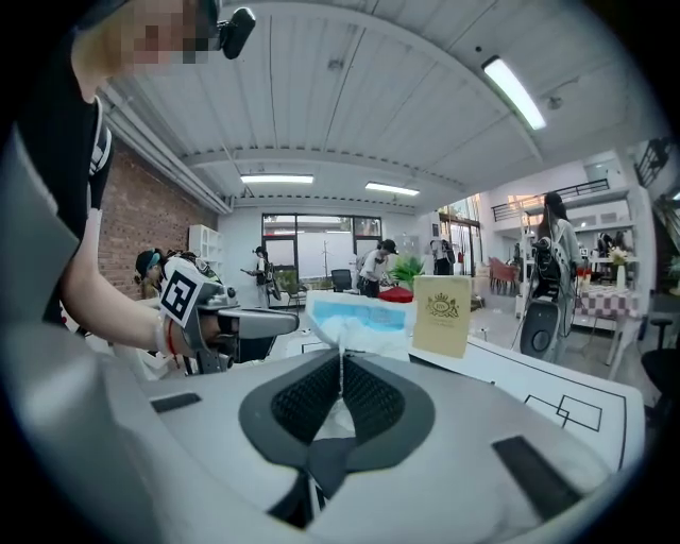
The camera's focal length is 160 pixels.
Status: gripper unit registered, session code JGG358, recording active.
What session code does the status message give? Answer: The session code is JGG358.
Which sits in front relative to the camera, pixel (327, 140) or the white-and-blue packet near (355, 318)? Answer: the white-and-blue packet near (355, 318)
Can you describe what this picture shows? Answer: A fisheye view from a gripper shows its dark jaws in front of a white and blue item and a beige box with a gold crest on a table, with several people in a bright, white-ceilinged room behind.
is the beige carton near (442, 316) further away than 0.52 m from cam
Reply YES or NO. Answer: NO
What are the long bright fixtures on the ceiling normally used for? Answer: Lighting the room
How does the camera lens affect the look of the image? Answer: Strong fisheye distortion with dark corners
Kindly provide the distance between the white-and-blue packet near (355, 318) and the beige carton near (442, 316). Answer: 0.40 m
